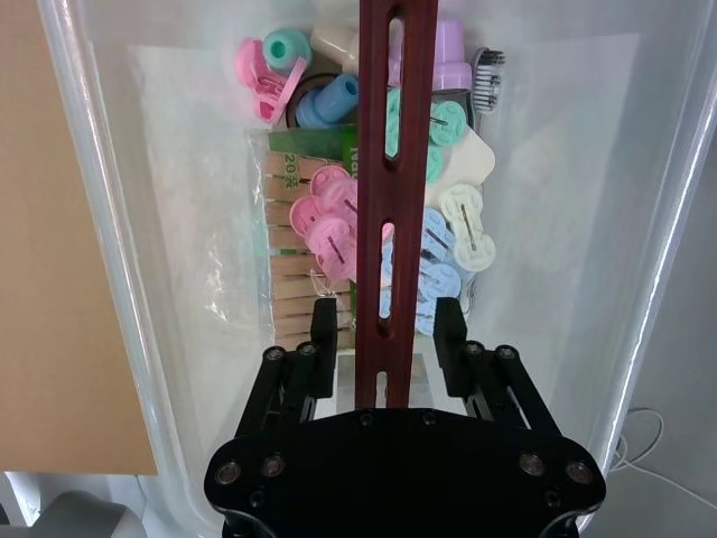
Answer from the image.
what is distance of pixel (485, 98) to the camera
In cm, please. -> 25.2
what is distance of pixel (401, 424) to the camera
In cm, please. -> 12.0
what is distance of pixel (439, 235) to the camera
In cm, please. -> 26.8
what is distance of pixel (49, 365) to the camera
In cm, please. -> 40.8
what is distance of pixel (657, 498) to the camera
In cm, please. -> 119.5
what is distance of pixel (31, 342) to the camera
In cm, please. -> 39.8
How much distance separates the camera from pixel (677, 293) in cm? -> 95.8
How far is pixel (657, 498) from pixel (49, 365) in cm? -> 146.5
